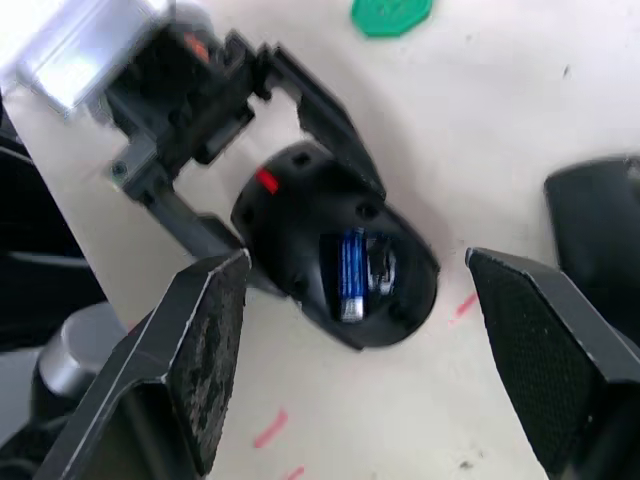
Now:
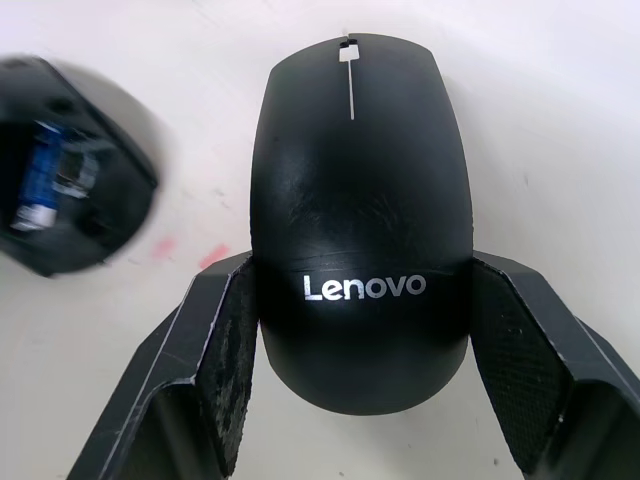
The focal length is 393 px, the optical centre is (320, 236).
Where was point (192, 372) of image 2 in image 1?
on the gripper
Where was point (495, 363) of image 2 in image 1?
on the gripper
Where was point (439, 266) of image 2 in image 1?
moved
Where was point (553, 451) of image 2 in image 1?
on the gripper
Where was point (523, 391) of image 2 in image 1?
on the gripper
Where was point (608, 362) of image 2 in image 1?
on the gripper
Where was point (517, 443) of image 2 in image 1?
on the gripper
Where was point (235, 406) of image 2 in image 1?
on the gripper
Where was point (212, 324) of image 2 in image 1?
on the gripper
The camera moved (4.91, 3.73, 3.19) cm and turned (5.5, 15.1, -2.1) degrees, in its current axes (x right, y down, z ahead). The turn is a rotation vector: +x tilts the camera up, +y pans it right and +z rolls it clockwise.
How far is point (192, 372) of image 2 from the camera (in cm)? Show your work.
In image 1: it moves with the camera, so can't triangulate
Depth by eye ~ 5.5 cm
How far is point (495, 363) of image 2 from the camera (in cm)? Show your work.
In image 1: it moves with the camera, so can't triangulate
Depth by eye ~ 7.6 cm
